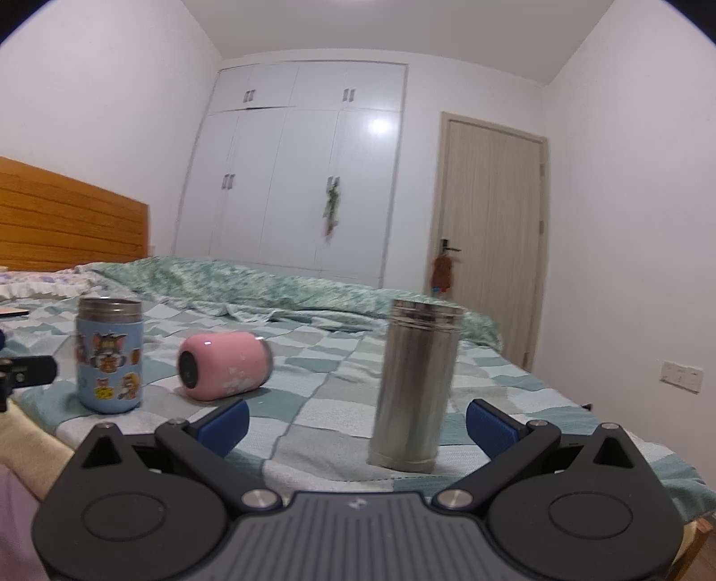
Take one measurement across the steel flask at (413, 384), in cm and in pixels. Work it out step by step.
Physical span ≈ 5.9 cm
Endpoints: (380, 379), (450, 390)
Span in pixels = √((450 − 380)² + (390 − 379)²) = 71 px
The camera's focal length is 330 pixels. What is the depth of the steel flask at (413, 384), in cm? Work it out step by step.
Depth = focal length × physical span ÷ span in pixels = 330 × 5.9 ÷ 71 = 27.4 cm
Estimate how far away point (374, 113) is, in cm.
223.8
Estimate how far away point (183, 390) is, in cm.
37.2
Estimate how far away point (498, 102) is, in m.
2.155
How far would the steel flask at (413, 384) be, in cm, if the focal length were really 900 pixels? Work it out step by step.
Depth = focal length × physical span ÷ span in pixels = 900 × 5.9 ÷ 71 = 74.8 cm
